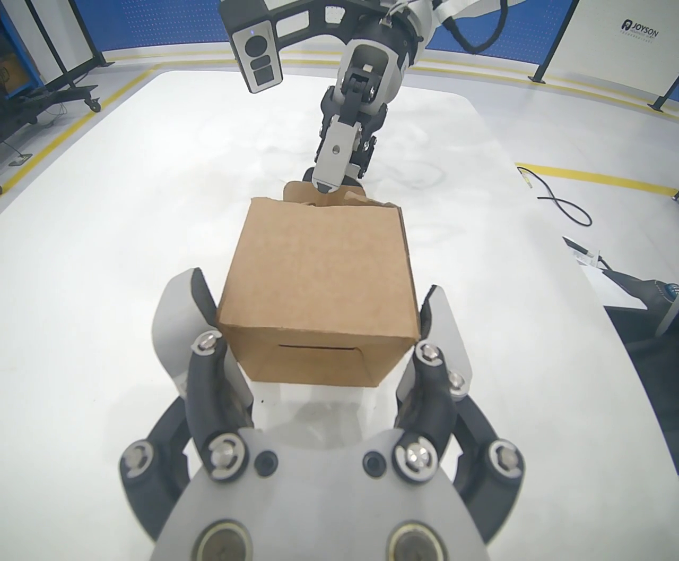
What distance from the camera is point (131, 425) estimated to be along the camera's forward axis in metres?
0.14

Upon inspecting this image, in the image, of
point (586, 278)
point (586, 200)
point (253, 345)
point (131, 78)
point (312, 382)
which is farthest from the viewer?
point (131, 78)

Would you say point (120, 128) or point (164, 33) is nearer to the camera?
point (120, 128)

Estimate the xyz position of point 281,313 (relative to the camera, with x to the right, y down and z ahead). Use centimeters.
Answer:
(-1.6, 1.0, 9.3)

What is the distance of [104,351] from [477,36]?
3.44 metres

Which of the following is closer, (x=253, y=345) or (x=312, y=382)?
(x=253, y=345)

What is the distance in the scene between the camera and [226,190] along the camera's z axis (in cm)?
26.7

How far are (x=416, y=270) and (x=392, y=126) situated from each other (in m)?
0.27

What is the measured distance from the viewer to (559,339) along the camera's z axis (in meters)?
0.19

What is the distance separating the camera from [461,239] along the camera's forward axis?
24.3 centimetres

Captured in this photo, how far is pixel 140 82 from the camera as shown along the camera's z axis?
82.60 inches

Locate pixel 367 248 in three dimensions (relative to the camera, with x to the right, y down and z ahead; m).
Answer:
(0.019, -0.016, 0.112)

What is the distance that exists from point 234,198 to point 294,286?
201 millimetres

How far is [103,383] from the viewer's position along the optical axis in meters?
0.15

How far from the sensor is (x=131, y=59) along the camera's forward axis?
2432 mm

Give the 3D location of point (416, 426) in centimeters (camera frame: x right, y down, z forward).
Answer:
(2.5, 3.9, 6.8)

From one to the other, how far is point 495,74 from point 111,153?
3412 millimetres

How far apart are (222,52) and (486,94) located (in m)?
2.53

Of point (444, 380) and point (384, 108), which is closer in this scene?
point (444, 380)

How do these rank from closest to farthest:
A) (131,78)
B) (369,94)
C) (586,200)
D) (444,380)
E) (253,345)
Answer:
1. (444,380)
2. (253,345)
3. (369,94)
4. (586,200)
5. (131,78)

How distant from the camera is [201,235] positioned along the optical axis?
229 mm

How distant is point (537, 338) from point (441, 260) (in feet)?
0.31

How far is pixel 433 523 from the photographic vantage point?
0.156 ft
